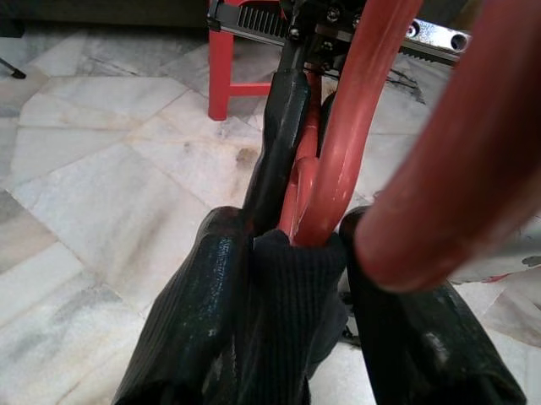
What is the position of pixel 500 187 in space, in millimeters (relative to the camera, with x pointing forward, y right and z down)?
(63, 41, -3)

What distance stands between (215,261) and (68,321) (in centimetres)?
89.2

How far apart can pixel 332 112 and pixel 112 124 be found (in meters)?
1.166

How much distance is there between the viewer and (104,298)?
812 millimetres

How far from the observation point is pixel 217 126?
3.638 ft

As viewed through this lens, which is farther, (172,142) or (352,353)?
(172,142)

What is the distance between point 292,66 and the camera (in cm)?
13.8

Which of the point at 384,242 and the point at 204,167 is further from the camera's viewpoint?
the point at 204,167

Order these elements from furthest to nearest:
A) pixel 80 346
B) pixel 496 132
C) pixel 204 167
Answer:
1. pixel 204 167
2. pixel 80 346
3. pixel 496 132

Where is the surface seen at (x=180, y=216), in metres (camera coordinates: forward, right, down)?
(0.932, -0.262, 0.038)

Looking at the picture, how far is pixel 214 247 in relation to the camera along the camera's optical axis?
71mm

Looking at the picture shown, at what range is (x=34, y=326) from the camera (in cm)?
77.0

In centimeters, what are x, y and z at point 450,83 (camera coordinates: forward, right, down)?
(7.0, 3.6, -2.4)

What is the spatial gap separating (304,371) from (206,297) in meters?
0.037

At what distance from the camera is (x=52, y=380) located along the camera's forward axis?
0.719 meters

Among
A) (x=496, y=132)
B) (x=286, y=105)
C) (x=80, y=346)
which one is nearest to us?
(x=496, y=132)

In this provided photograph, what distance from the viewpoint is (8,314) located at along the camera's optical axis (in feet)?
2.560

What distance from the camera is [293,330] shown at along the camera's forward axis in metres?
0.077

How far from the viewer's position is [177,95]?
1.173m

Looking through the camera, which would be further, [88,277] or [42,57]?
[42,57]

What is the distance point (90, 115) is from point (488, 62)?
124.3 cm

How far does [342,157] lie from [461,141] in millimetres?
23

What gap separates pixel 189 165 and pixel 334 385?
70.1 cm
